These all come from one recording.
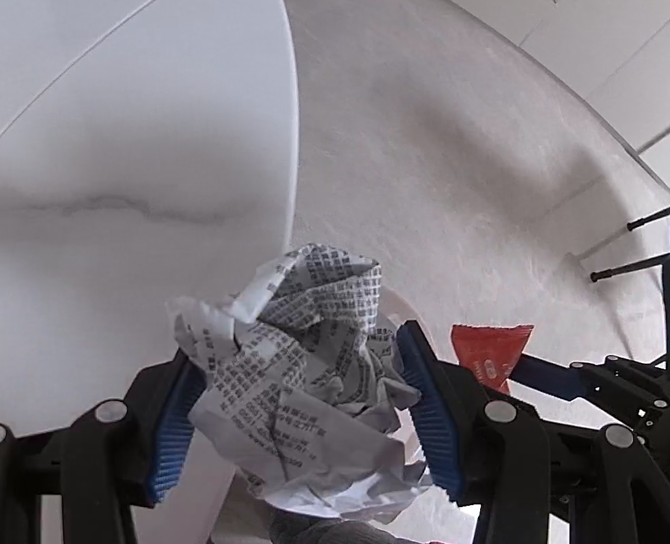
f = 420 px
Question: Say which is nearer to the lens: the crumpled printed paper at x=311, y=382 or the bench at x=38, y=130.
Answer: the crumpled printed paper

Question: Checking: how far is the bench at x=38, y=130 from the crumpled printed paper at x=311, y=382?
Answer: approximately 24 cm

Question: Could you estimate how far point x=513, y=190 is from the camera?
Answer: approximately 130 cm

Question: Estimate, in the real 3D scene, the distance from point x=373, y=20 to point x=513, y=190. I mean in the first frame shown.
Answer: approximately 79 cm

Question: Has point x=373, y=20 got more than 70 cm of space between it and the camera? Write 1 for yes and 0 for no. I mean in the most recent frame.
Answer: 1

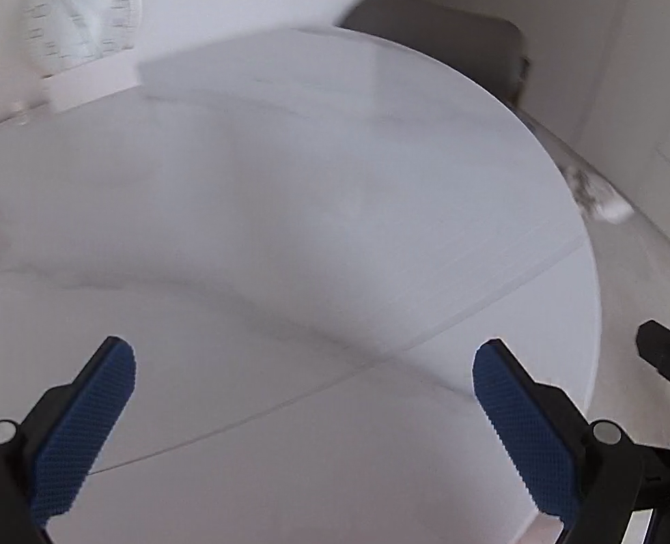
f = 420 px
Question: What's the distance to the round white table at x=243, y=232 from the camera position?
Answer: approximately 48 cm

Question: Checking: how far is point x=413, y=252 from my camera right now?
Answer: approximately 47 cm

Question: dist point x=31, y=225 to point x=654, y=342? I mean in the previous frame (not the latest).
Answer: approximately 193 cm

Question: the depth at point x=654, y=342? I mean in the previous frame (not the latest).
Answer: approximately 136 cm

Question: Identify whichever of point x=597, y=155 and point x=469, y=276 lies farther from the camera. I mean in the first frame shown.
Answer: point x=597, y=155

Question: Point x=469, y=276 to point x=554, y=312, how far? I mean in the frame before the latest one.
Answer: approximately 35 cm

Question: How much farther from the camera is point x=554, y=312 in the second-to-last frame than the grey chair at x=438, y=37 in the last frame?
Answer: 40 cm

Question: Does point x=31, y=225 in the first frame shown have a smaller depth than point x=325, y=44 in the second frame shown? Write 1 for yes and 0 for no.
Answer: 1

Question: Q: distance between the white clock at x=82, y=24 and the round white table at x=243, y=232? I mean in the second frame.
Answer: approximately 53 cm

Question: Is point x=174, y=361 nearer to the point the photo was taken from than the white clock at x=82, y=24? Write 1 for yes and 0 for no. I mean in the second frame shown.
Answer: 1

